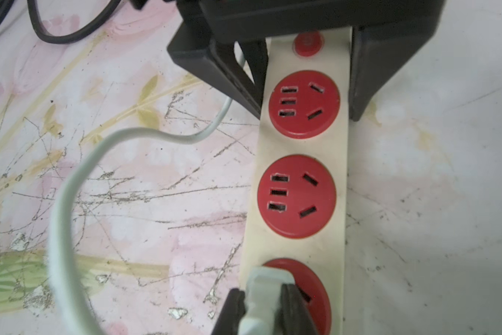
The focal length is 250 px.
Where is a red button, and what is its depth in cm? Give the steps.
Position in the image: (308, 42)
Edge pixels: (293, 46), (323, 42)
Span in the image = √((323 − 293)² + (46 − 42)²) = 30 px
Physical span ≈ 1.7 cm
Depth = focal length × physical span / span in the image = 250 × 1.7 / 30 = 14.2 cm
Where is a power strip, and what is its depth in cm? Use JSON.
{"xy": [303, 147], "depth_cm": 12.8}
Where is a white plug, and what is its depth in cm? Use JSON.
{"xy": [264, 309], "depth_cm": 7.9}
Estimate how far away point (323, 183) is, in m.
0.117
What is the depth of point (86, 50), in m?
0.267
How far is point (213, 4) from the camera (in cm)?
7.9
